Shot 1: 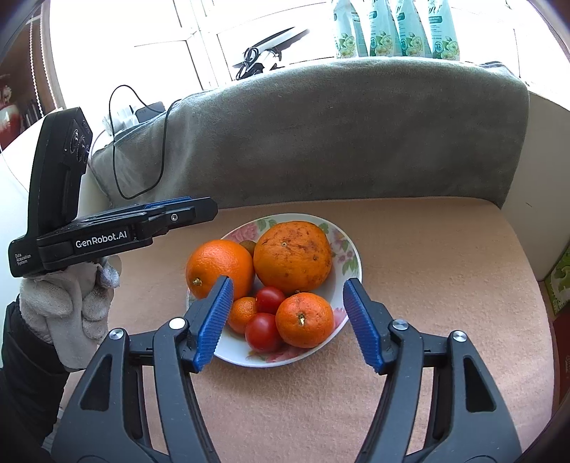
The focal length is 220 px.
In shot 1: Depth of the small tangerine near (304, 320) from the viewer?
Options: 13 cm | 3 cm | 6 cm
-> 13 cm
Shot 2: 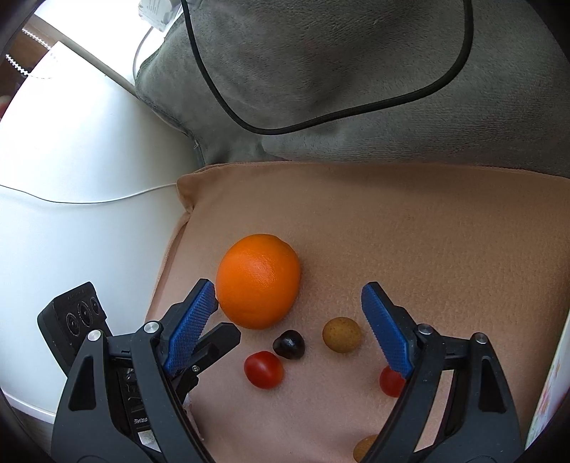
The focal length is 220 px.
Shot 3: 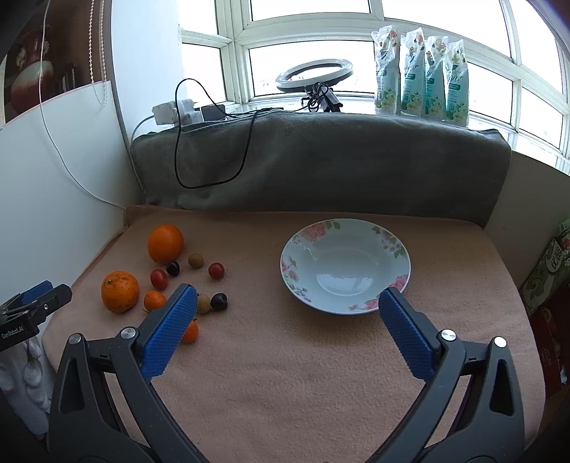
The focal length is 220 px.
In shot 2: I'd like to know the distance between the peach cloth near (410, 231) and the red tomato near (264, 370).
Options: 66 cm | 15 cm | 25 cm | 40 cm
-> 15 cm
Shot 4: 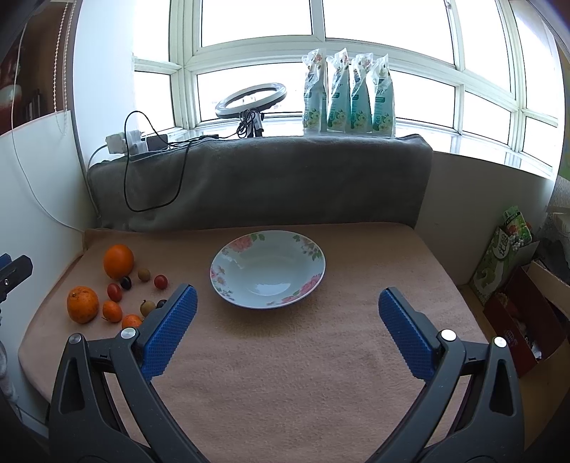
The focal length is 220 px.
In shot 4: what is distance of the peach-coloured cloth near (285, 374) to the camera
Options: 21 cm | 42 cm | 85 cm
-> 21 cm
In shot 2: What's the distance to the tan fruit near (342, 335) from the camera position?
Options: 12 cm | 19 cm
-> 12 cm
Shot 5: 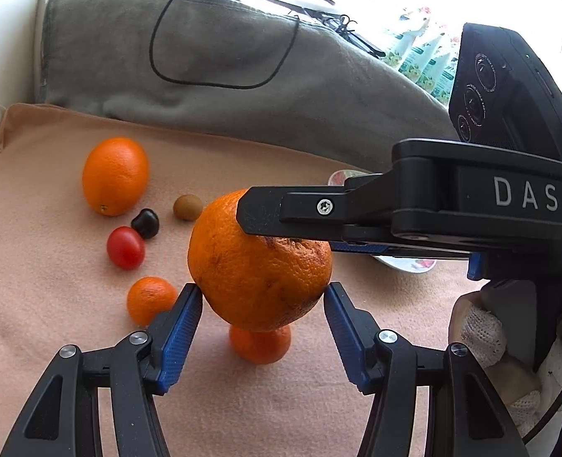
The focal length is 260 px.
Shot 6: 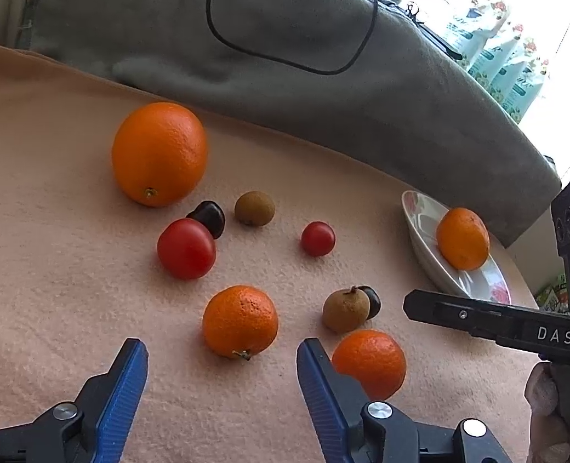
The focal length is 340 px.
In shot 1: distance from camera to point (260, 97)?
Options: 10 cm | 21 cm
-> 21 cm
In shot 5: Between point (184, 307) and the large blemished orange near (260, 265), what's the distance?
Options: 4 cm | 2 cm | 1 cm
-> 4 cm
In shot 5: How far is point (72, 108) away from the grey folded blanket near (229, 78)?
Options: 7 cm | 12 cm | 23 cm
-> 23 cm
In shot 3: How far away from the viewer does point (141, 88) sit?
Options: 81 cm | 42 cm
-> 42 cm
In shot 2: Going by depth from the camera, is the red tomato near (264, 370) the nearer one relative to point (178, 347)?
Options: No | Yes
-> No
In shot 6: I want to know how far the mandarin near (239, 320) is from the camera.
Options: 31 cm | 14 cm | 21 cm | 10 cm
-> 14 cm
